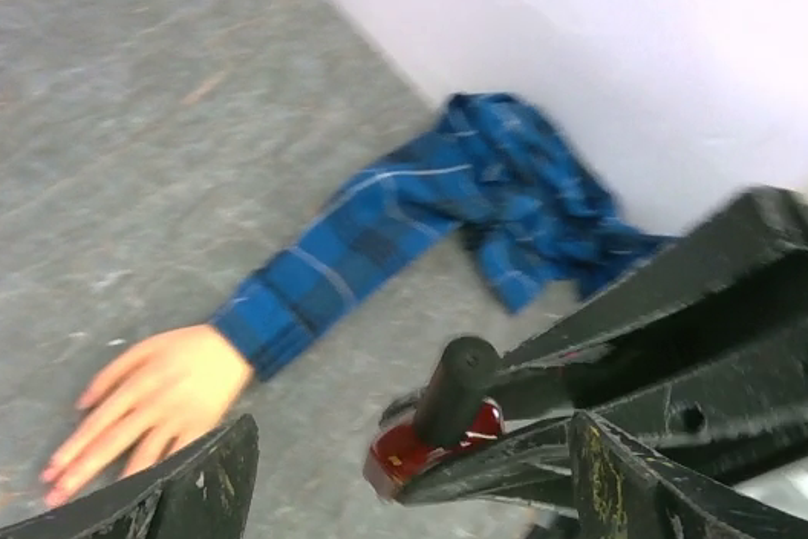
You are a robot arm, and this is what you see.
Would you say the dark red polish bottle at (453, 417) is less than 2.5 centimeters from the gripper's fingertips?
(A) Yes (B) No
A

